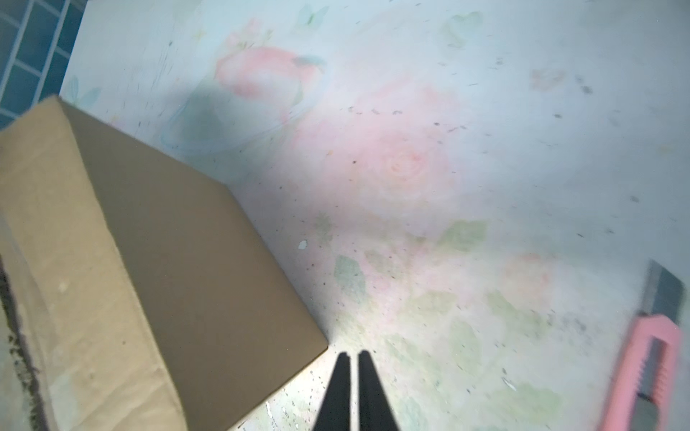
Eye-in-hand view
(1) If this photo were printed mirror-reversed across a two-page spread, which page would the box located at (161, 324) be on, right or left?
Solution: Right
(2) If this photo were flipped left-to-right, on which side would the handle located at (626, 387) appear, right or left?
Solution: Left
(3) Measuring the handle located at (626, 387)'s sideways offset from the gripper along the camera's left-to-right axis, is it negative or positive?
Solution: Positive
